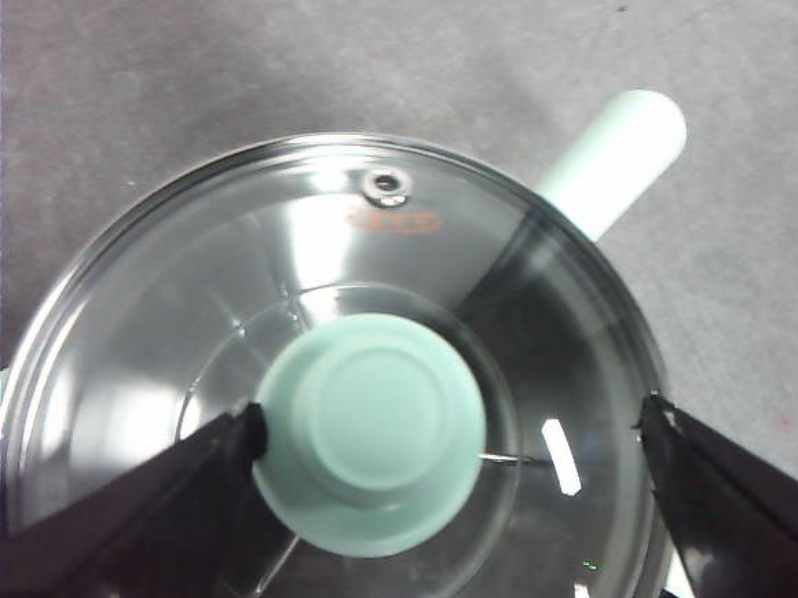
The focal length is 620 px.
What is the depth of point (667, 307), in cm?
33.6
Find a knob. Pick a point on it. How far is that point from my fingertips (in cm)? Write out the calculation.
Where the fingertips would meet: at (455, 418), depth ≈ 12.3 cm
Knob: at (369, 432), depth ≈ 11.3 cm
Forward = object depth - fingertip depth = 11.3 - 12.3 = -1.0 cm
Right of the fingertips ≈ -1.6 cm
Down from the fingertips ≈ 0.0 cm
Distance = √(forward² + right² + down²) = √((-1.0)² + (-1.6)² + 0.0²) = 1.9 cm
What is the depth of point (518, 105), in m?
0.36
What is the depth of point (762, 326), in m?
0.34
